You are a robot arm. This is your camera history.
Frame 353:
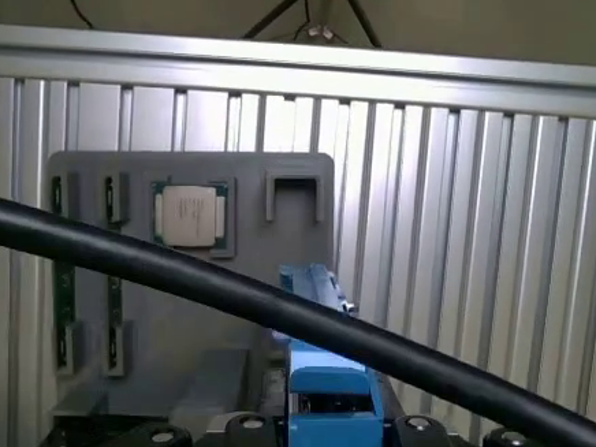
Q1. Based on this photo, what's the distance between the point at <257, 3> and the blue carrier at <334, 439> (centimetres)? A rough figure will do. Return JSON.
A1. {"estimate_cm": 125}

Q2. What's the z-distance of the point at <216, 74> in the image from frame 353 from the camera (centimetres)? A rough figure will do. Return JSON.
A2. {"estimate_cm": 39}

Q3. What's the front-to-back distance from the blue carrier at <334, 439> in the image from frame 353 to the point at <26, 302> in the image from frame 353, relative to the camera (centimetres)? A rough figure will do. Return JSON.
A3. {"estimate_cm": 28}

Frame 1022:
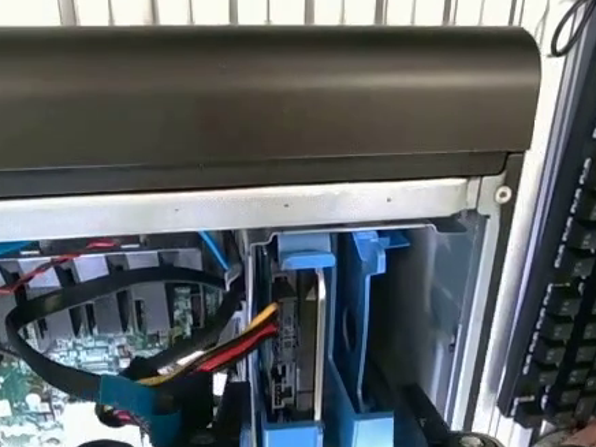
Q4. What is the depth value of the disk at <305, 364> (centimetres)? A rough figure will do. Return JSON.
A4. {"estimate_cm": 19}

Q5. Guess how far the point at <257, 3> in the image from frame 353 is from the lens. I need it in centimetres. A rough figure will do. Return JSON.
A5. {"estimate_cm": 123}

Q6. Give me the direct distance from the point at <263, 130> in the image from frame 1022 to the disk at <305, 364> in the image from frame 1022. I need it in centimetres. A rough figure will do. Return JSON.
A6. {"estimate_cm": 9}

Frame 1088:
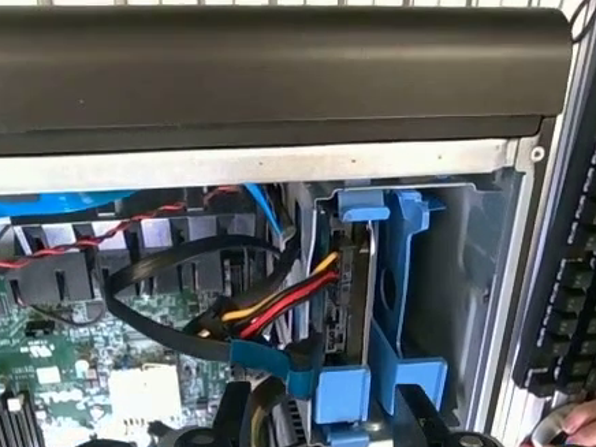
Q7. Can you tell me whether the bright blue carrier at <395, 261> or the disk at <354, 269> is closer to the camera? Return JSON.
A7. {"estimate": "disk"}

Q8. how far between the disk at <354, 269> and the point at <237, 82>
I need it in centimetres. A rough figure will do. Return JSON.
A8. {"estimate_cm": 8}

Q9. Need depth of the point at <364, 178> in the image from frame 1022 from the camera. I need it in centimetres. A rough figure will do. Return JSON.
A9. {"estimate_cm": 14}

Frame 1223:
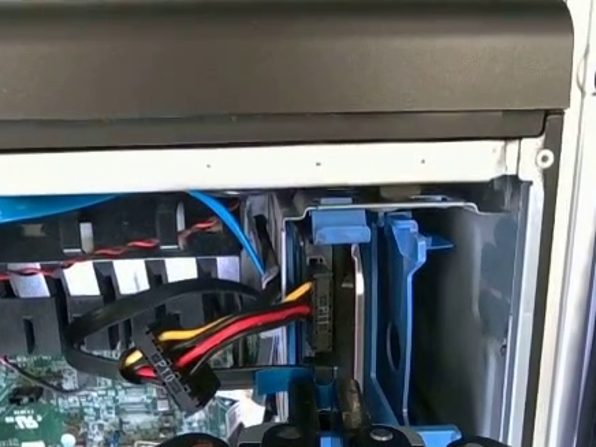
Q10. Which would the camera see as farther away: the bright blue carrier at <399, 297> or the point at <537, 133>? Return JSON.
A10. {"estimate": "bright blue carrier at <399, 297>"}

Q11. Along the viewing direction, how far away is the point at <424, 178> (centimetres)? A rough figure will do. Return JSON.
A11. {"estimate_cm": 15}

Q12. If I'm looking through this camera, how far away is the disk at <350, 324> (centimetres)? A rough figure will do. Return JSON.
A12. {"estimate_cm": 17}

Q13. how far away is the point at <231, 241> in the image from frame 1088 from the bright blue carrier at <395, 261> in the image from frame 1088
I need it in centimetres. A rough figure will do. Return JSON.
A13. {"estimate_cm": 7}

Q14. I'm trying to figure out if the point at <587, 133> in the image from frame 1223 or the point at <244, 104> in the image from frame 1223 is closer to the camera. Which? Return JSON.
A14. {"estimate": "point at <244, 104> in the image from frame 1223"}

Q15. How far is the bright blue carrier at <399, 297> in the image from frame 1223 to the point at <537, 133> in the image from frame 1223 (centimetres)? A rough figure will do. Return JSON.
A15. {"estimate_cm": 8}

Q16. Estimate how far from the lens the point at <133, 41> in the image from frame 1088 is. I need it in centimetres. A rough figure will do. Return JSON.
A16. {"estimate_cm": 15}

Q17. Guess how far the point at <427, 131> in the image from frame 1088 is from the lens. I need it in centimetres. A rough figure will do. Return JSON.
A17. {"estimate_cm": 17}

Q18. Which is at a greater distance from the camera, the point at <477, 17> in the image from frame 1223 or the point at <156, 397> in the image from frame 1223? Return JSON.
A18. {"estimate": "point at <156, 397> in the image from frame 1223"}

